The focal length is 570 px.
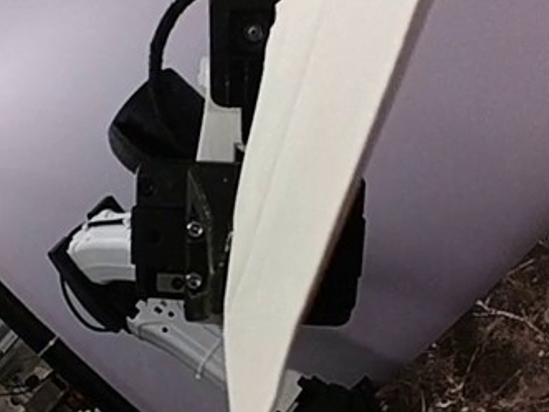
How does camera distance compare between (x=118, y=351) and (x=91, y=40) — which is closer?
(x=91, y=40)

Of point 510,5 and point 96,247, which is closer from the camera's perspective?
point 96,247

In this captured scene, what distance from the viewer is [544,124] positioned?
74.6 centimetres

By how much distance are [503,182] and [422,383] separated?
0.30 m

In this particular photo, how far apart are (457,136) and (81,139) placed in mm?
502

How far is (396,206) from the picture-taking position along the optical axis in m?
0.75

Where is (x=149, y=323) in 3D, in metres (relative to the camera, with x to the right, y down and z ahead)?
(-0.130, 0.121, 0.569)

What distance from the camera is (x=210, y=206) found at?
9.33 inches

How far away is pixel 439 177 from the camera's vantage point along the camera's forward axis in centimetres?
74.7

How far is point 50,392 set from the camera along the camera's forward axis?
92.5cm

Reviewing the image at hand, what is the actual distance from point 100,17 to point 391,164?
43.1cm

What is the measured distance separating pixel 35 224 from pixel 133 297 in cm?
25.8

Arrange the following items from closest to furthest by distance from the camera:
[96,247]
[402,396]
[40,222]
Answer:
[96,247]
[402,396]
[40,222]

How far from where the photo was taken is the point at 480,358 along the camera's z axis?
629 mm

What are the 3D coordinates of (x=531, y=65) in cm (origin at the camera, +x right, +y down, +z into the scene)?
(36.3, -20.4, 73.5)

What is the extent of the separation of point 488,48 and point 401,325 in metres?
0.41

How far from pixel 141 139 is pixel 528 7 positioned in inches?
25.45

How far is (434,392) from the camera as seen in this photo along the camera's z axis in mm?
643

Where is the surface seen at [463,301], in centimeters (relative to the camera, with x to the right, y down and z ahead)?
(27.2, 13.4, 77.4)

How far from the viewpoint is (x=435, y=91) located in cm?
73.3

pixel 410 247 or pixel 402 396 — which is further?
pixel 410 247

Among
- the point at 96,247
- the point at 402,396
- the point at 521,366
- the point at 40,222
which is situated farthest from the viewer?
the point at 40,222

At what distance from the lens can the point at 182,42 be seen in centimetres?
70.8
